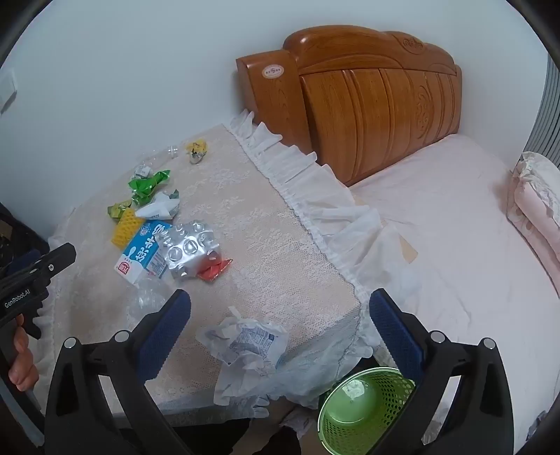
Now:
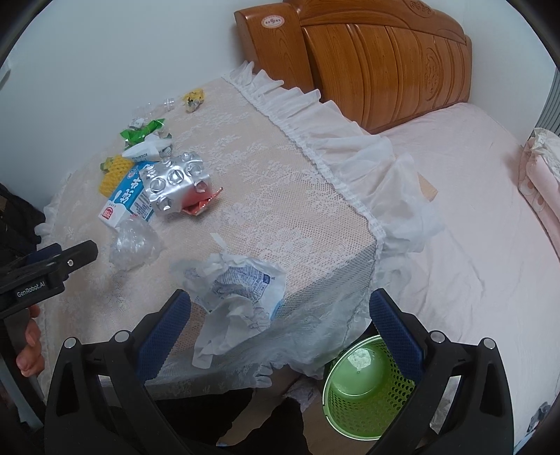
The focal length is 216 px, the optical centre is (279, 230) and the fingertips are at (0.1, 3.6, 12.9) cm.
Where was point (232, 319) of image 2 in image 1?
[248, 371]
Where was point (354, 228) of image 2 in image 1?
[342, 293]
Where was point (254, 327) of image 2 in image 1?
[264, 374]
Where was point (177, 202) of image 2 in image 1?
[192, 269]
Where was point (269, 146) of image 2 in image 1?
[270, 213]
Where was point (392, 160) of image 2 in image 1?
[379, 227]
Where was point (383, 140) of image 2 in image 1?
[372, 211]
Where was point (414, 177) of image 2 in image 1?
[396, 245]
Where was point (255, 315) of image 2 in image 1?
[264, 367]
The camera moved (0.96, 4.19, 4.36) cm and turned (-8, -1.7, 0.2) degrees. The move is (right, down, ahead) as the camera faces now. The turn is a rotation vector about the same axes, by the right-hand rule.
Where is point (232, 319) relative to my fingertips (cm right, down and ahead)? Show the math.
Same point in image 1: (248, 371)
Lens distortion: too large to triangulate
Depth by eye: about 13.6 cm
Right of the camera: about -3.2 cm
Down from the camera: about 6.0 cm
From the fingertips = (right, down, depth) - fingertips = (-3.2, 6.0, 13.6) - (0.1, 3.6, 12.9) = (-3.3, 2.4, 0.7) cm
Between the fingers? no
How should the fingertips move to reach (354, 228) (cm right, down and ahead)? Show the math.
Same point in image 1: (342, 293)
Lens distortion: too large to triangulate
Depth by eye: about 19.7 cm
Right of the camera: about 7.1 cm
Down from the camera: about -0.2 cm
From the fingertips = (right, down, depth) - fingertips = (7.1, -0.2, 19.7) - (0.1, 3.6, 12.9) = (7.0, -3.8, 6.8) cm
Between the fingers? no
